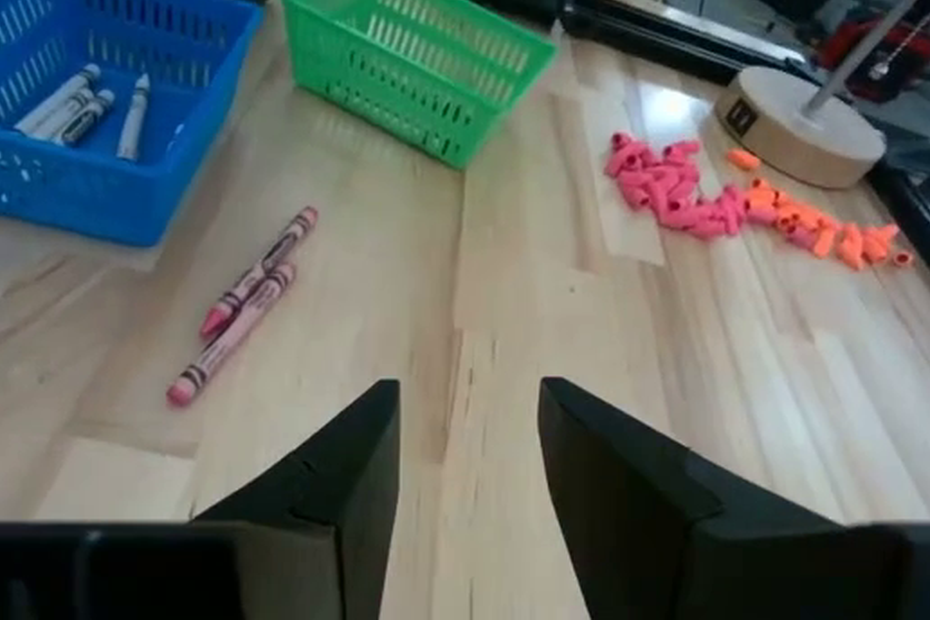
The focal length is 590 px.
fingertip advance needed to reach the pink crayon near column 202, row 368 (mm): 105
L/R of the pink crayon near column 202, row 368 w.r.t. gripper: left
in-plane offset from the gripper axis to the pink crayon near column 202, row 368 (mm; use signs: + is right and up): (-96, -48)
